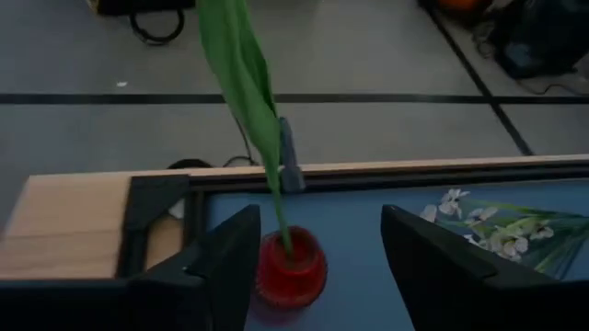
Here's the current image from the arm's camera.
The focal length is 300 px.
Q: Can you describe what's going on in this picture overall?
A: A dim view looks down past two dark gripper fingers at a blue surface with a light wooden edge. A long green leaf-like object reaches down into a red container between the fingers, and white flowers lie off to the right. Behind the surface is a grey floor crossed by dark lines.
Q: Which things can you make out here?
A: Red container, green leaf-like object, white flowers, gripper fingers, blue surface
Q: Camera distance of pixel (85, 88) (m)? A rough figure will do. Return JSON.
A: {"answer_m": 1.6}
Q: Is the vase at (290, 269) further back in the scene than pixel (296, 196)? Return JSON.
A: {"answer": false}
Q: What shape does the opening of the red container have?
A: Its opening looks round.
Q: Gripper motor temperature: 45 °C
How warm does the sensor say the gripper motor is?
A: The gripper motor is at 45 °C.
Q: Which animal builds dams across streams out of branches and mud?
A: The beaver
